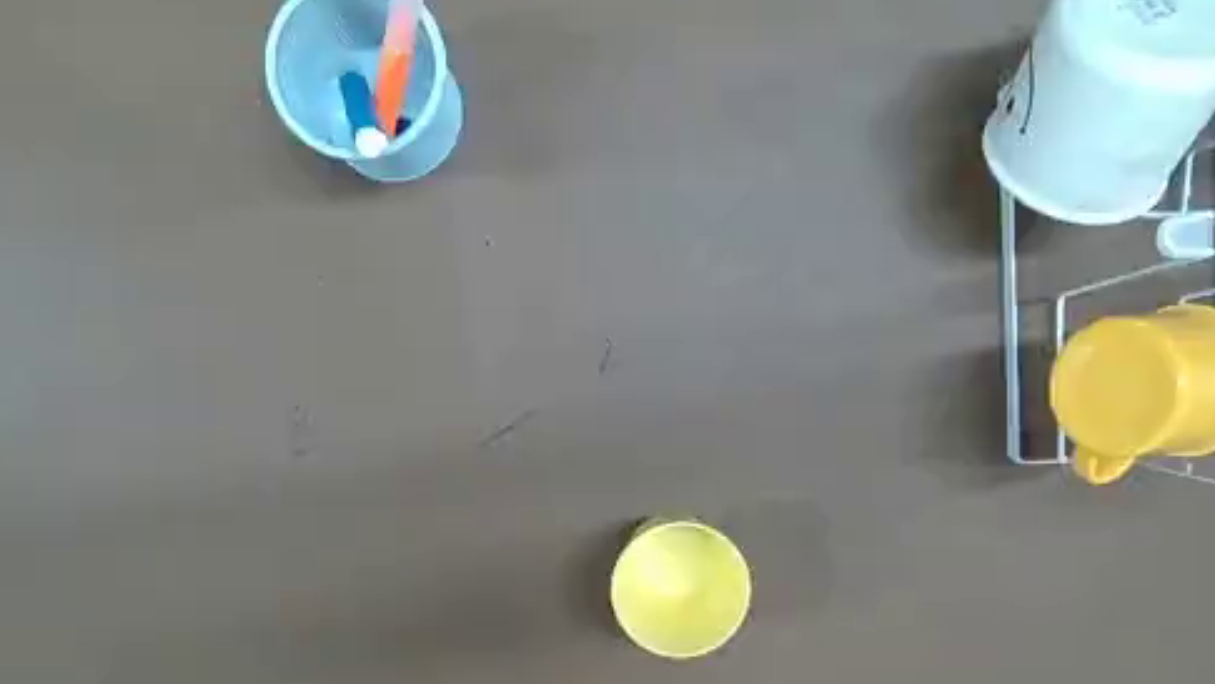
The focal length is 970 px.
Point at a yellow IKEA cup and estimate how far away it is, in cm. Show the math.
Pixel: (682, 580)
Edges: (612, 588), (750, 588)
Apparent span = 750 - 612 = 138 px
Physical span: about 7.7 cm
Distance = focal length * physical span / apparent span = 970 * 7.7 / 138 = 54.1 cm
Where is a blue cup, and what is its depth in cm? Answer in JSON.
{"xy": [326, 33], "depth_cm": 50.9}
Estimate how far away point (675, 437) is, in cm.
60.1
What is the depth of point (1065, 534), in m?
0.605
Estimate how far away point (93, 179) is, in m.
0.581
